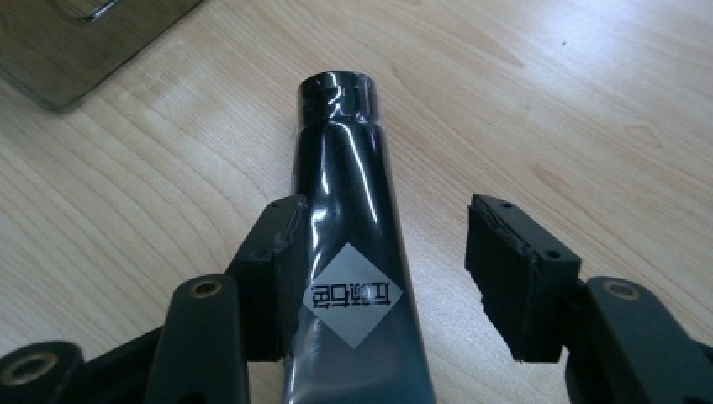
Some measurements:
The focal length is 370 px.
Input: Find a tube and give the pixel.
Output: 348,236
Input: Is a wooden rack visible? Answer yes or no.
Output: No.
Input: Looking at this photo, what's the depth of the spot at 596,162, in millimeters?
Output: 187 mm.
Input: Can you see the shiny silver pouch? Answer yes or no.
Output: No.
